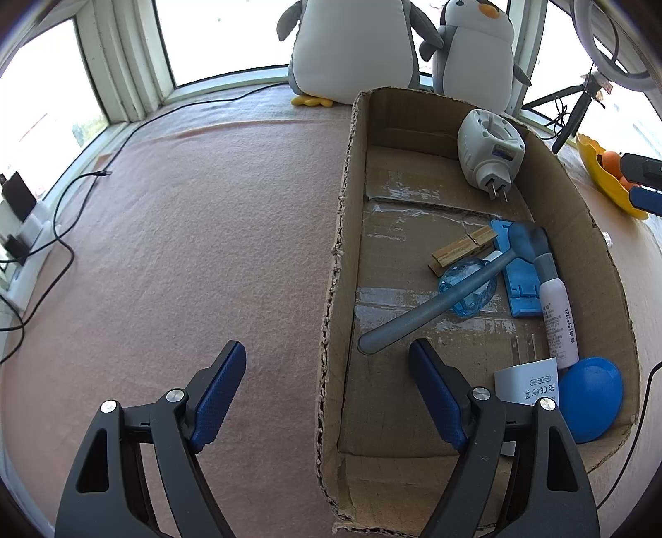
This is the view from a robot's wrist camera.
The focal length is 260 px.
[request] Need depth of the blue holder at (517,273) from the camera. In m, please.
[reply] 0.13m
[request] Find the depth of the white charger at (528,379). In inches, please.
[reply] 3in
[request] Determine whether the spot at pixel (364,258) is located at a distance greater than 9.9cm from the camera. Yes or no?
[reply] yes
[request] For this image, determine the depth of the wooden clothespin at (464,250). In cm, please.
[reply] 14cm
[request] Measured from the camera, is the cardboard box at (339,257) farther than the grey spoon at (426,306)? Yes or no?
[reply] no
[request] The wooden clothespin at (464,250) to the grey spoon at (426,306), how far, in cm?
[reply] 5cm
